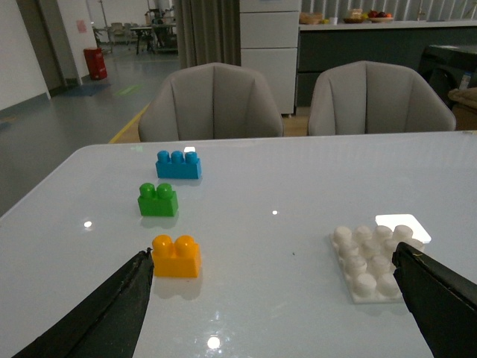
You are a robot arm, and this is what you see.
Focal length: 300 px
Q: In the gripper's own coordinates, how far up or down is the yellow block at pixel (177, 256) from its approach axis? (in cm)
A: down: 22 centimeters
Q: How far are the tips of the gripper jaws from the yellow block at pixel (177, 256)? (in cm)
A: 33 centimeters
